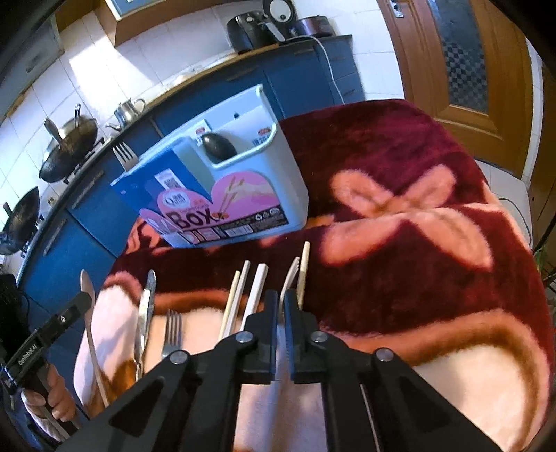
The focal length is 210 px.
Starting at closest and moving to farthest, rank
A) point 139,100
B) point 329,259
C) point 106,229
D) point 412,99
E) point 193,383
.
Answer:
point 193,383, point 329,259, point 106,229, point 139,100, point 412,99

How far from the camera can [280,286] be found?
6.20 inches

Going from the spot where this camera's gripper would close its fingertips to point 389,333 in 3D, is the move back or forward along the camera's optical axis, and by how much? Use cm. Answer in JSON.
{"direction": "back", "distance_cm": 2.4}

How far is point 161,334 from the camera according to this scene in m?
0.170

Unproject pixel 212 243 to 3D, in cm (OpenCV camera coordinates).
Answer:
(-6.9, 0.2, 21.8)

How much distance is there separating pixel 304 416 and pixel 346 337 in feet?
0.183

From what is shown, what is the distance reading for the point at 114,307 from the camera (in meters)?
0.232

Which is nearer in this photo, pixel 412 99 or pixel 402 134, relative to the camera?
pixel 402 134

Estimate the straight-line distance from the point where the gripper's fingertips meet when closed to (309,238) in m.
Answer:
0.065

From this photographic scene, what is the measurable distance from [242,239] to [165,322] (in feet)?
0.378

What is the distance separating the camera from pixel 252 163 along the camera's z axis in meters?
0.145

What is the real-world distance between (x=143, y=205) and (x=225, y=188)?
0.331 ft

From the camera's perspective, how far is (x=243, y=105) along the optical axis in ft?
0.527

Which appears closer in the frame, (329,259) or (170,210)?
(329,259)

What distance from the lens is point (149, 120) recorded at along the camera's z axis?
0.478 m

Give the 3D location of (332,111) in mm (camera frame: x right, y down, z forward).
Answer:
(103, -249, 346)

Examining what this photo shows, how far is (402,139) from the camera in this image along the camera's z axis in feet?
0.698

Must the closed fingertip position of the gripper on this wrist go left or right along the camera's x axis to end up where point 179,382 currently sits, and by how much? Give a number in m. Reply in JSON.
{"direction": "left", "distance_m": 0.033}

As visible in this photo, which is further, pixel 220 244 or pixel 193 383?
pixel 220 244

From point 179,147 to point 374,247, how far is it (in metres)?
0.156

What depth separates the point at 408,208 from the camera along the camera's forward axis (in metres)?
0.173

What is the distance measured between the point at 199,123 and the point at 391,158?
0.207 meters

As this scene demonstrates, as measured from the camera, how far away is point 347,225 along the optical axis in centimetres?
16.7

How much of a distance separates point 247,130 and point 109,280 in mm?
339

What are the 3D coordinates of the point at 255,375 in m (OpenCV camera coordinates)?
(-0.008, 0.049, 0.066)

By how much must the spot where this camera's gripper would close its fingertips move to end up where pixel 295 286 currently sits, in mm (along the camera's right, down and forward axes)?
(11, -5, 18)

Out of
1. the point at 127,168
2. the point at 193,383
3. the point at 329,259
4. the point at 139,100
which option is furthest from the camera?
the point at 139,100
